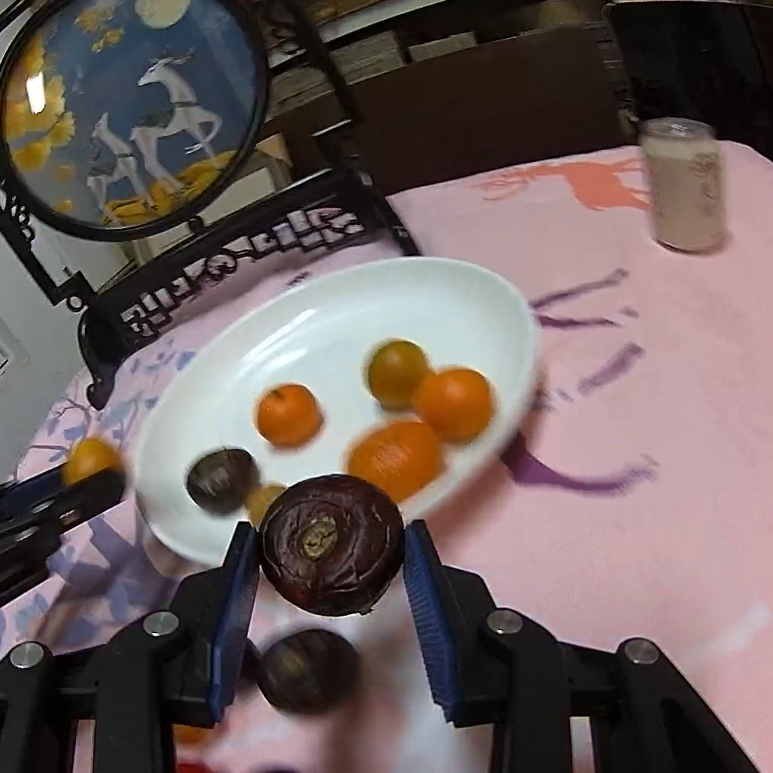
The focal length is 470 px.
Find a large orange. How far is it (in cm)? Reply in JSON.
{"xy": [398, 457], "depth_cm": 18.9}
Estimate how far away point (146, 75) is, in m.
0.34
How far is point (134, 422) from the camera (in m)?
0.41
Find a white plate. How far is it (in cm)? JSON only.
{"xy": [313, 337], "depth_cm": 35.7}
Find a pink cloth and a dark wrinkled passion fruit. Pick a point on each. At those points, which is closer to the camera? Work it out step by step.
Pink cloth: pixel (723, 481), depth ≈ 14.7 cm
Dark wrinkled passion fruit: pixel (334, 532), depth ≈ 11.9 cm
Compare the depths: 11.9 < 14.7
Closer: dark wrinkled passion fruit
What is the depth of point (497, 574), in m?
0.18
